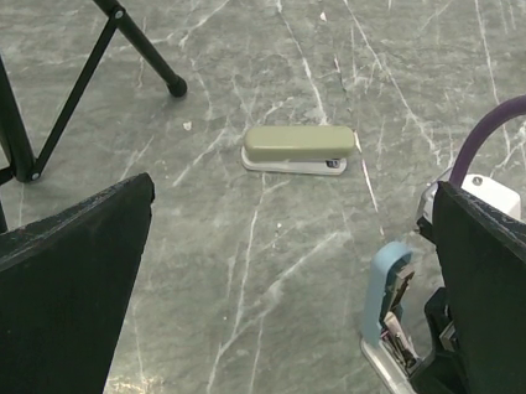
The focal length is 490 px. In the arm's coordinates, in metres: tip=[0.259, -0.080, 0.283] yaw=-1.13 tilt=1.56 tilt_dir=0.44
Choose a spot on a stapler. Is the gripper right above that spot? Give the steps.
Stapler: pixel (296, 150)
Spot straight below the gripper: (199, 379)
Error right in the image ≈ 0.056 m
Error up in the image ≈ 0.189 m
Image right, in the arm's axes = (cos(yaw), sin(yaw)) = (cos(-1.13), sin(-1.13)) = (0.427, -0.904)
Image up, in the arm's axes = (-sin(yaw), cos(yaw)) = (0.904, 0.427)
Move = error right · image right + error up · image up = 0.056 · (0.427, -0.904) + 0.189 · (0.904, 0.427) = (0.195, 0.030) m
New position = tip + move = (0.259, -0.080) + (0.195, 0.030) = (0.454, -0.050) m
Length of the move = √(0.195² + 0.030²) = 0.197 m
Lined up (within 0.02 m)? 0.197 ≥ 0.02, so no
